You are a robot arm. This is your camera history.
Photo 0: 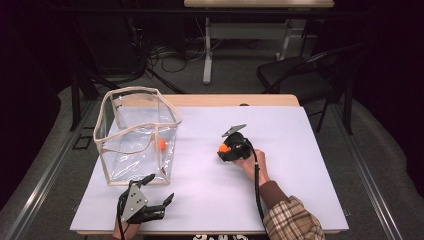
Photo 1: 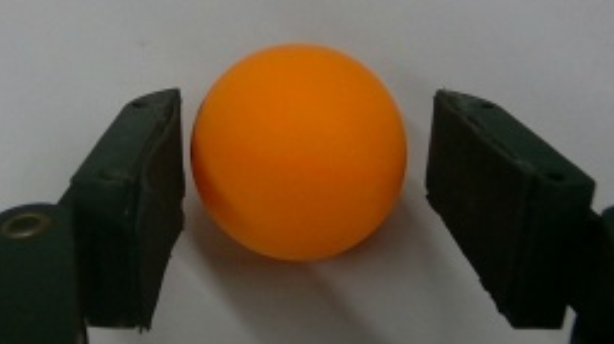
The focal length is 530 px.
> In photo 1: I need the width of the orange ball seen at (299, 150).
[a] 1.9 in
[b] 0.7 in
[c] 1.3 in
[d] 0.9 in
c
